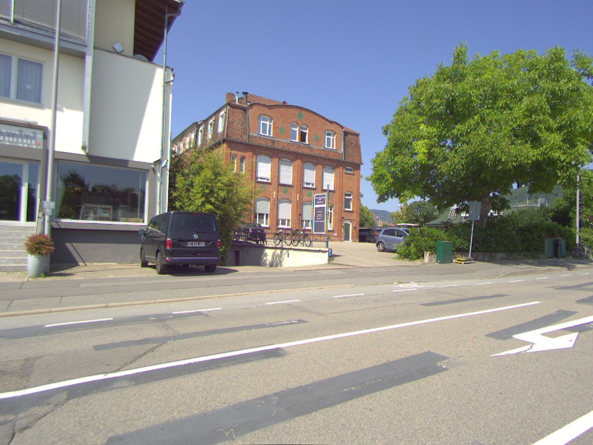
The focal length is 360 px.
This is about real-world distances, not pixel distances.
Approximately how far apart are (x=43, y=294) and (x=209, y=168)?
32.8 feet

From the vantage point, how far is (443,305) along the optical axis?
808cm

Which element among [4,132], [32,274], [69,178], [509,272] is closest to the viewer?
[32,274]

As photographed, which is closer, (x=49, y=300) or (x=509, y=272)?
(x=49, y=300)

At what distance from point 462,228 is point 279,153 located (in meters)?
21.1

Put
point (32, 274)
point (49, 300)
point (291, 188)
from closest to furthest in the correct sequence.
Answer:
point (49, 300) < point (32, 274) < point (291, 188)

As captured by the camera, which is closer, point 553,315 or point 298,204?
point 553,315

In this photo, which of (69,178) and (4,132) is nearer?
(4,132)

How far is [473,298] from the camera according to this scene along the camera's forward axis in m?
9.17

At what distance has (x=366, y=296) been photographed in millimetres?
9195

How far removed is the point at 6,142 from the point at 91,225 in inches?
153

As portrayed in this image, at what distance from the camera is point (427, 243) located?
18.1m

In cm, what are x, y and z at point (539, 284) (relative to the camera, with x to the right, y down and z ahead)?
(803, 199, 1231)

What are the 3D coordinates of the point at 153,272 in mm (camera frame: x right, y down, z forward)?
(-4727, 1598, 11907)

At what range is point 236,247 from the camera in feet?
80.6

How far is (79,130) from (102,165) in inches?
59.3

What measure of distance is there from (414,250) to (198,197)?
10848 millimetres

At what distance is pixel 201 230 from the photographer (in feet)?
37.8

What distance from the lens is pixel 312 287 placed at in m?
10.7

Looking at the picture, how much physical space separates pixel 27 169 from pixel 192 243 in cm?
758

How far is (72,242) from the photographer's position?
45.9ft

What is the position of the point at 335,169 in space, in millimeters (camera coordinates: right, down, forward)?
(4360, -5723, 41124)

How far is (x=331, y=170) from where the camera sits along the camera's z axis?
4103 centimetres
